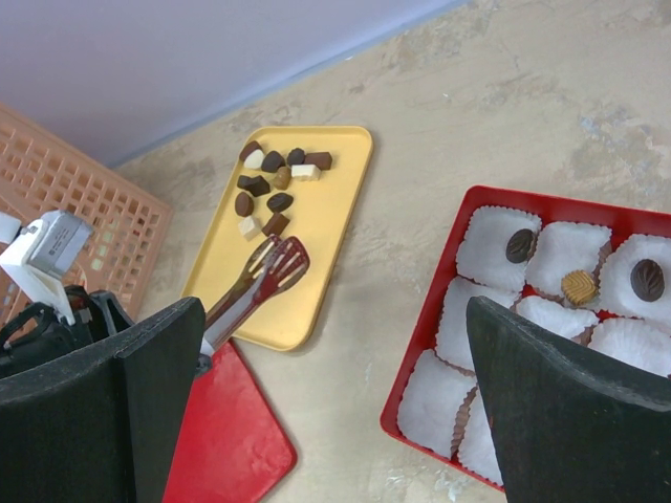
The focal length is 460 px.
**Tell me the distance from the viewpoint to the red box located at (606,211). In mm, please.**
398 mm.

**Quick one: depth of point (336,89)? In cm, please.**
66.9 cm.

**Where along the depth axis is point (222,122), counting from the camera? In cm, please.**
76.7 cm.

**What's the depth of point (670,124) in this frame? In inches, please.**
17.1 in.

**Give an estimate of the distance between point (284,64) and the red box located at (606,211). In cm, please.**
53.3 cm.

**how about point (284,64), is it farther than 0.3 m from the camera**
Yes.

